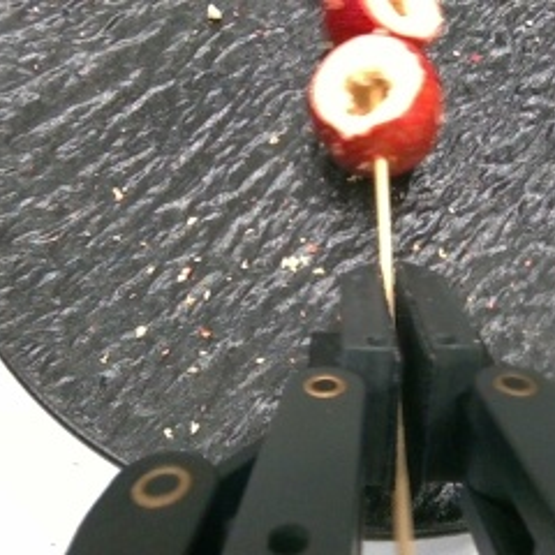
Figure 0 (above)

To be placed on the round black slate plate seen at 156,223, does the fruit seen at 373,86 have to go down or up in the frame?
Down.
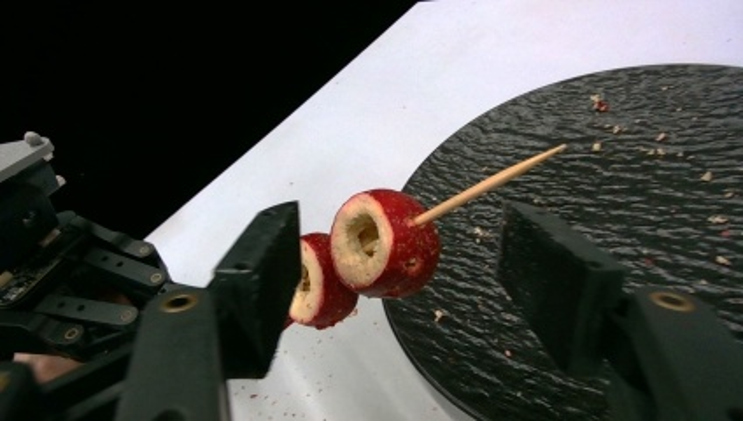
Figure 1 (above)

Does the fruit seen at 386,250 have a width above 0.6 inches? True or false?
True.
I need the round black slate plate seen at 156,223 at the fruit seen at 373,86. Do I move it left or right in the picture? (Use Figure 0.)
Right.
